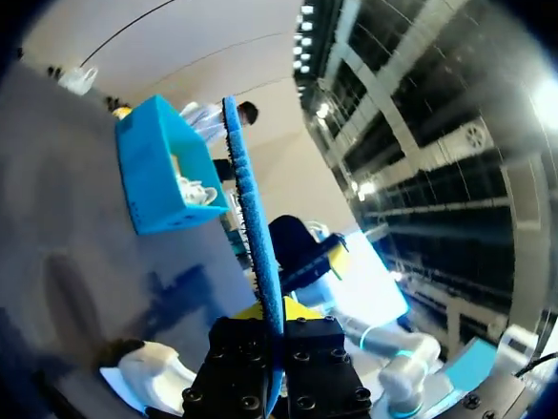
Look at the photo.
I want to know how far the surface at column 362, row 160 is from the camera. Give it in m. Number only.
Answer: 5.244
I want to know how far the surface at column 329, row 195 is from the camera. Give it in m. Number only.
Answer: 2.479
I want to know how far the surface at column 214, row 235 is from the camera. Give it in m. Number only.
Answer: 0.848
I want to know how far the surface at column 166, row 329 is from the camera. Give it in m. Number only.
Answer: 0.301
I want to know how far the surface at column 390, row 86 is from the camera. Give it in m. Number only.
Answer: 3.145
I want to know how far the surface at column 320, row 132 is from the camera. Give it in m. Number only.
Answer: 6.239
